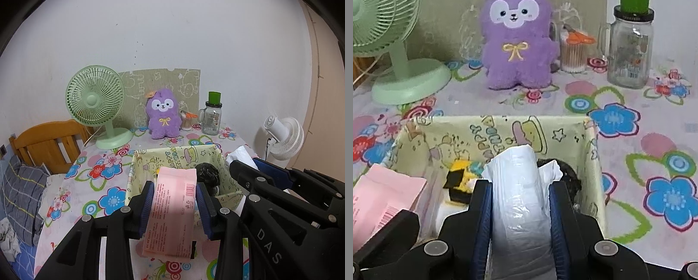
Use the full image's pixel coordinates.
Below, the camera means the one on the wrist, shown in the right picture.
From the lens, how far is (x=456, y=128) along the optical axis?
0.31m

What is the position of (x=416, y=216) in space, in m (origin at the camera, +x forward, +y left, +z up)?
(0.133, 0.050, -0.037)

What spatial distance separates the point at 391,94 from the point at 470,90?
0.514 feet

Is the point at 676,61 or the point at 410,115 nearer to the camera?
the point at 410,115

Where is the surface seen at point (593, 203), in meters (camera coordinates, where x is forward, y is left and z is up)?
(0.221, -0.051, -0.048)

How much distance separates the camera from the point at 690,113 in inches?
17.88

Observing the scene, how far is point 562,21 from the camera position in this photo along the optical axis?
601 mm

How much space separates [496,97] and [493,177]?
418 mm

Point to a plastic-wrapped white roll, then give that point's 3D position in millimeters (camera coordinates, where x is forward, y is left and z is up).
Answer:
(520, 201), at (113, 2, -23)

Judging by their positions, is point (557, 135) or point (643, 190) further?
point (643, 190)

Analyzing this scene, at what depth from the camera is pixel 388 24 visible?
1.349 feet

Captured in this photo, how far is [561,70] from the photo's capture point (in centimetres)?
59.7

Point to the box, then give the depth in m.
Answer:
[592,170], 0.245 m

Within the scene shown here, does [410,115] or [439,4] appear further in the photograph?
[439,4]

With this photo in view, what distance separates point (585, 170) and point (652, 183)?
0.447 ft

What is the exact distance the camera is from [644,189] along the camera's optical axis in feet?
1.13

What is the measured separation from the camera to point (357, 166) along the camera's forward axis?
405 millimetres

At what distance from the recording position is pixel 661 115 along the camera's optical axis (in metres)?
0.46

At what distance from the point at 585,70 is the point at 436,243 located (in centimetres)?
55.5
